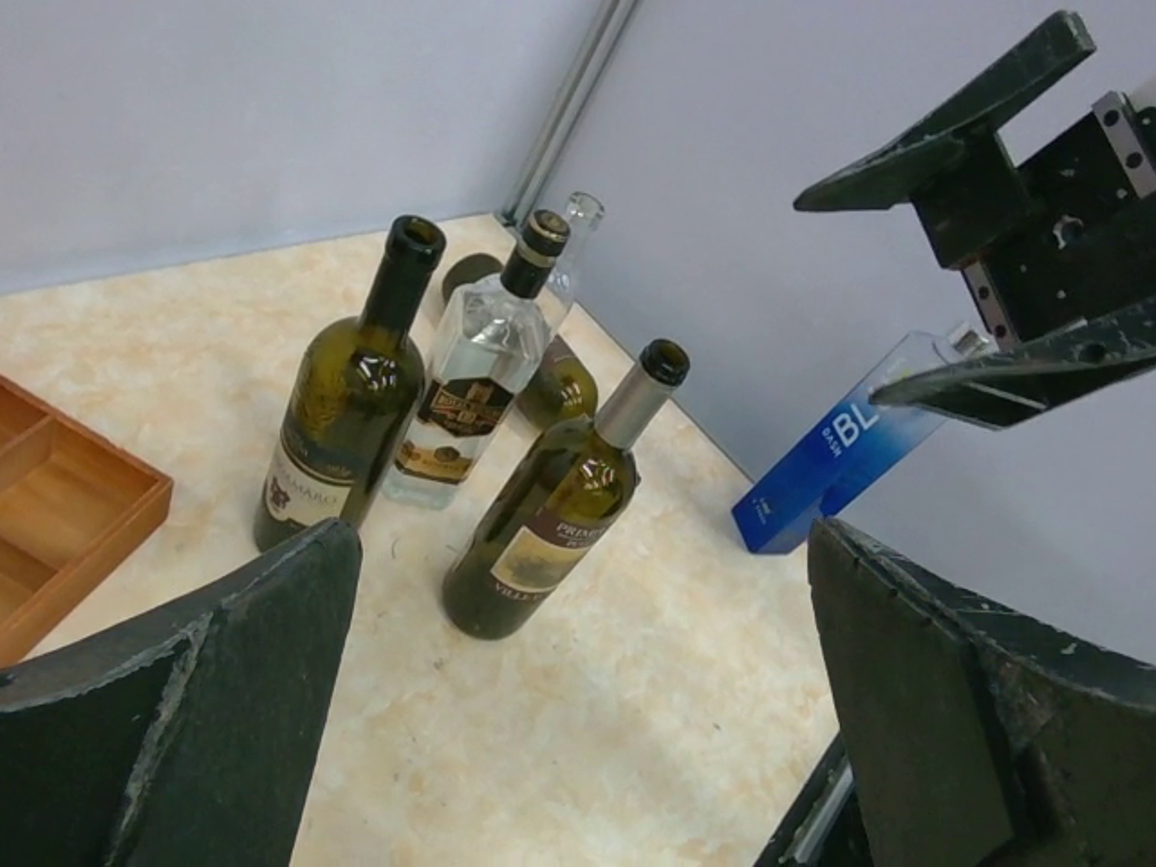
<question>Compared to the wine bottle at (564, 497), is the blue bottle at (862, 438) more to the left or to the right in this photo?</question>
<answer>right</answer>
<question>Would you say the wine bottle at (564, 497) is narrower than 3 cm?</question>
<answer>no</answer>
